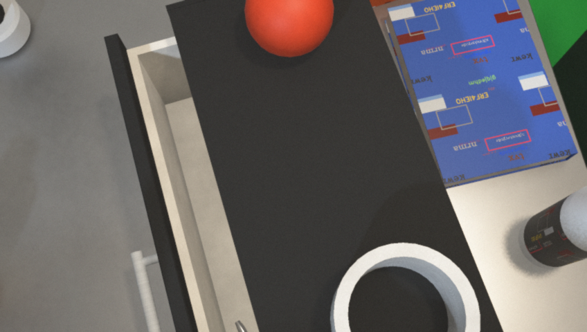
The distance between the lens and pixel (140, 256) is 0.51m.
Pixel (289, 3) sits 0.43m from the camera.
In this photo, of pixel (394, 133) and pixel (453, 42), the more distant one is pixel (453, 42).
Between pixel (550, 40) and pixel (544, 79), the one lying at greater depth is pixel (550, 40).
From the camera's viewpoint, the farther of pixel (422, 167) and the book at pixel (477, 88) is the book at pixel (477, 88).
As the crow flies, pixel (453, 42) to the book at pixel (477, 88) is 0.06m.
